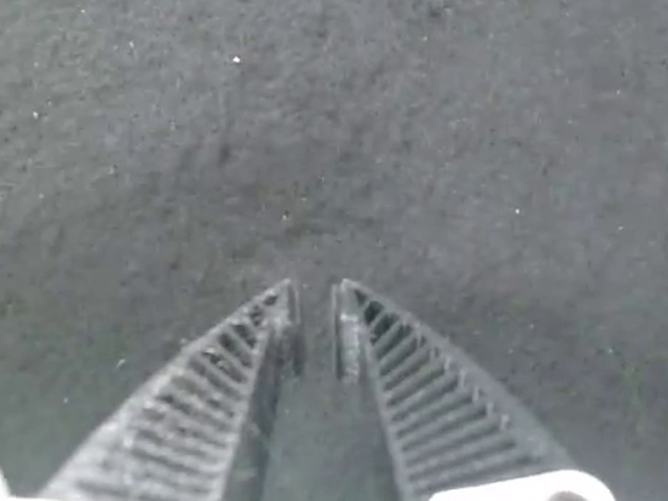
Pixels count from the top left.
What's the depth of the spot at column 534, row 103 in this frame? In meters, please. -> I'd say 0.171 meters.
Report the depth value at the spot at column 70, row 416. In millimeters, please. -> Estimated at 162 millimeters.
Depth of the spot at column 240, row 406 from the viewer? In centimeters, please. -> It's about 9.7 centimeters away.
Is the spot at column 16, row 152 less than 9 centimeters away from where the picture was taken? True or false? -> false
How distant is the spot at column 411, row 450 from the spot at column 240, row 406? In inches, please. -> Somewhere around 1.0 inches.
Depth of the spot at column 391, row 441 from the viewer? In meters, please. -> 0.094 meters from the camera.
